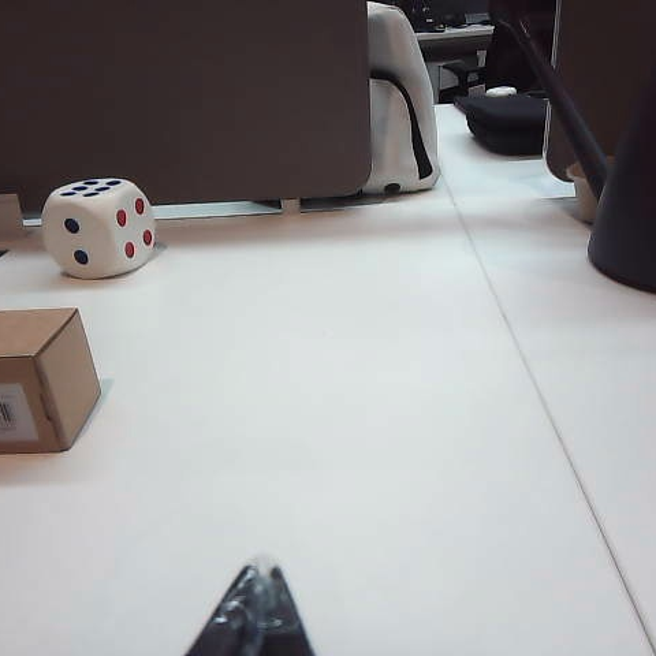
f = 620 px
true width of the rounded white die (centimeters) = 11
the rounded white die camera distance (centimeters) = 59
